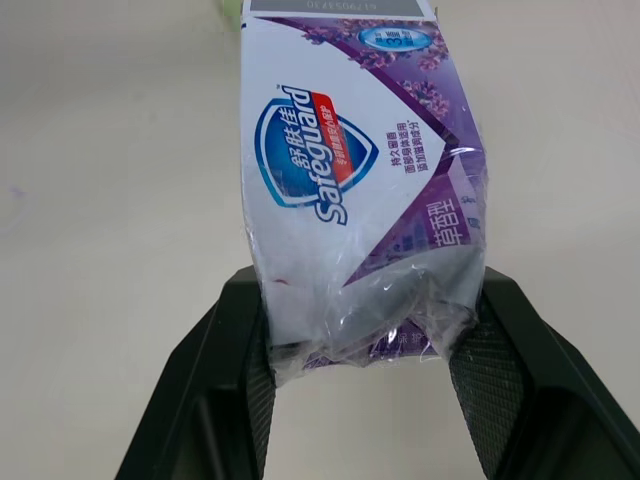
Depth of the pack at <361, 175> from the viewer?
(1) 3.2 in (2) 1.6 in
(1)
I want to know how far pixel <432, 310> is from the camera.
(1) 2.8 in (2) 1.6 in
(1)
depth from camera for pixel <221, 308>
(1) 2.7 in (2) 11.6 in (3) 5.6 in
(1)
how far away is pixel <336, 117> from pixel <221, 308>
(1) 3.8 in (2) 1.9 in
(2)
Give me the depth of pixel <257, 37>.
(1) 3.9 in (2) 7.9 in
(1)
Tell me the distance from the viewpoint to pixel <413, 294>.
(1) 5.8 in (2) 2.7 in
(2)
